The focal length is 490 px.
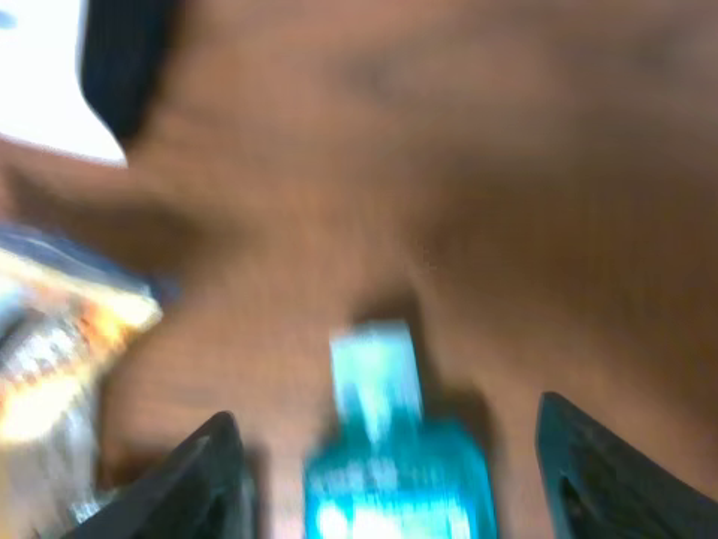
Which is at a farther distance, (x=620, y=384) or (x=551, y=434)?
(x=620, y=384)

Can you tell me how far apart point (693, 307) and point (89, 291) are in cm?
22.9

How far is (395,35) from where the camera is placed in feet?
0.76

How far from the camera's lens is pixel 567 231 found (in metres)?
0.21

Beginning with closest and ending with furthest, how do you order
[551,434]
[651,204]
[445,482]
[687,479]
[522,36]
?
1. [551,434]
2. [445,482]
3. [687,479]
4. [651,204]
5. [522,36]

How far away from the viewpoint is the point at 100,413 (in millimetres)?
215

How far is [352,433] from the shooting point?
0.591 ft

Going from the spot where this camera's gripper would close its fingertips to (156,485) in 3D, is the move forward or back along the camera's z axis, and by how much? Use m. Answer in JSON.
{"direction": "back", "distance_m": 0.026}

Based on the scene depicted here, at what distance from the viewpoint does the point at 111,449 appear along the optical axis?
0.21 meters

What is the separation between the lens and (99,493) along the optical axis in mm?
208

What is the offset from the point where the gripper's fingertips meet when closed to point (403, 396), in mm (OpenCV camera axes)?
(14, 12, 84)

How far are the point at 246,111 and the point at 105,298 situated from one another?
4.66 inches

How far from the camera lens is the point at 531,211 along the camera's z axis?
210 mm

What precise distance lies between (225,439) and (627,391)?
168 mm

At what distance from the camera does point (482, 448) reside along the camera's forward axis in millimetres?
195

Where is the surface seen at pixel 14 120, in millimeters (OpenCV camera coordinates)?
(-155, -67, 220)

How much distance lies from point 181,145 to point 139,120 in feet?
0.09

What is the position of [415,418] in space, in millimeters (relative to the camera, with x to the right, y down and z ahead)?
(21, 55, 179)

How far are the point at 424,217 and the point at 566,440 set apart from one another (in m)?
0.14

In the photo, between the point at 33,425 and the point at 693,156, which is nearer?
the point at 33,425

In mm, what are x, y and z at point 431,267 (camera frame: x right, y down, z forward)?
(32, -1, 211)

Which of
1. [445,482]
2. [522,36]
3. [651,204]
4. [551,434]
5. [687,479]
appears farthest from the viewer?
[522,36]

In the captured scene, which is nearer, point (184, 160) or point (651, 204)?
point (651, 204)

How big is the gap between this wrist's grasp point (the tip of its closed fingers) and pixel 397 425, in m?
0.09

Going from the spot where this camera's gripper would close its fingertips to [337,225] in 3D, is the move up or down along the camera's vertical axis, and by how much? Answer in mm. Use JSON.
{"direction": "up", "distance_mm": 54}

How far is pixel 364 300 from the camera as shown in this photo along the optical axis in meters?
0.21

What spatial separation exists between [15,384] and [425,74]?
0.20 metres
